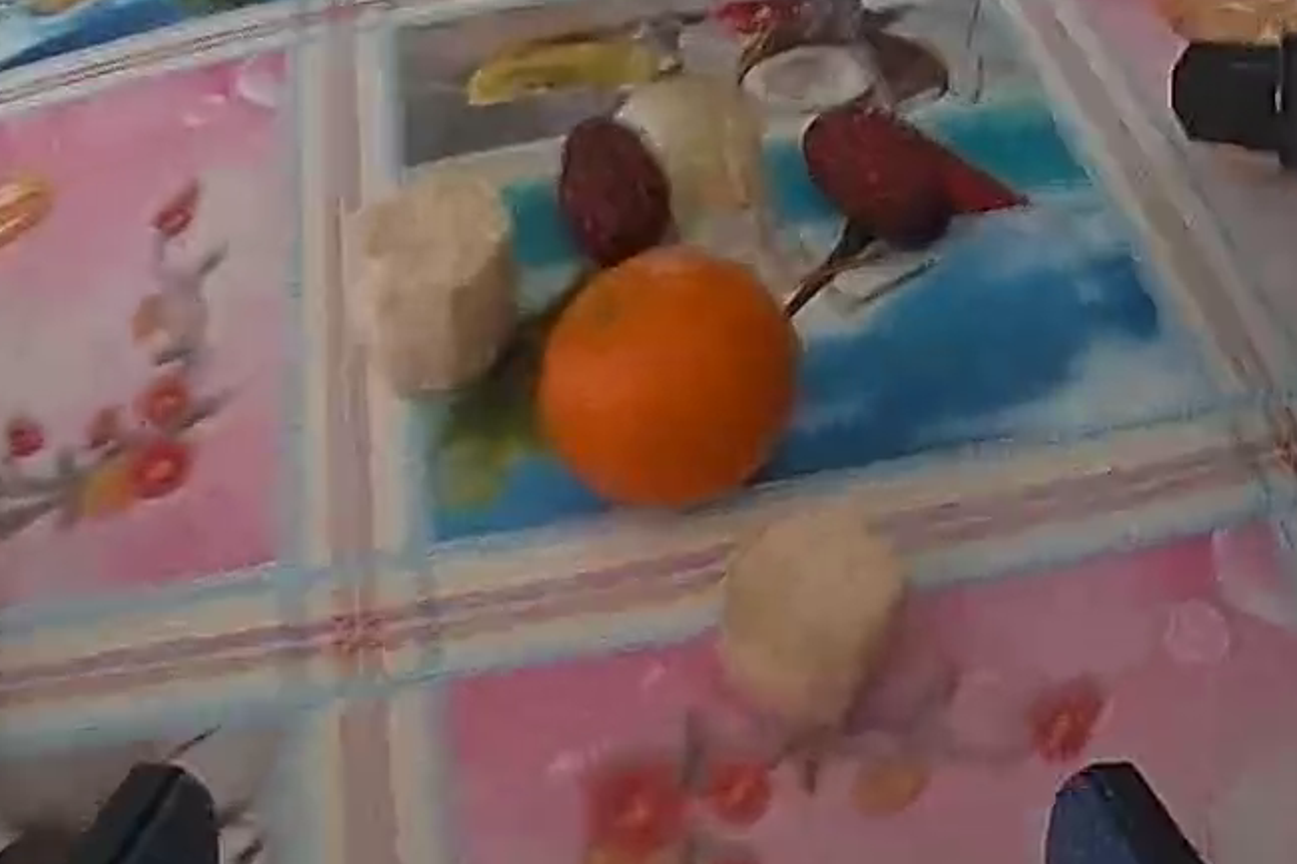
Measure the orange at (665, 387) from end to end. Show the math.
True size ≈ 3.3 cm
Opposite edges: (654, 505), (680, 245)
Size in pixels = √((680 − 654)² + (505 − 245)²) = 261 px
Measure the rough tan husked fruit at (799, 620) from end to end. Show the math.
True size ≈ 2.6 cm
Opposite edges: (752, 704), (859, 516)
Size in pixels = √((859 − 752)² + (704 − 516)²) = 216 px
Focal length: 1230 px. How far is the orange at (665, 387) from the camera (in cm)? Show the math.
Distance = focal length × true size / size in pixels = 1230 × 3.3 / 261 = 15.6 cm
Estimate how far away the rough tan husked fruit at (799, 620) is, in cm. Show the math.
Distance = focal length × true size / size in pixels = 1230 × 2.6 / 216 = 14.8 cm
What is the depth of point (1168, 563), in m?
0.154
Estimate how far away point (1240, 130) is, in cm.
17.9
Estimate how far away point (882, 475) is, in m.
0.165
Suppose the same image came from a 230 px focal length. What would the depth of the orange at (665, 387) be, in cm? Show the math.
Distance = focal length × true size / size in pixels = 230 × 3.3 / 261 = 2.9 cm
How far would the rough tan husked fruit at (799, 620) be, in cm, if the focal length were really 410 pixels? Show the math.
Distance = focal length × true size / size in pixels = 410 × 2.6 / 216 = 4.9 cm
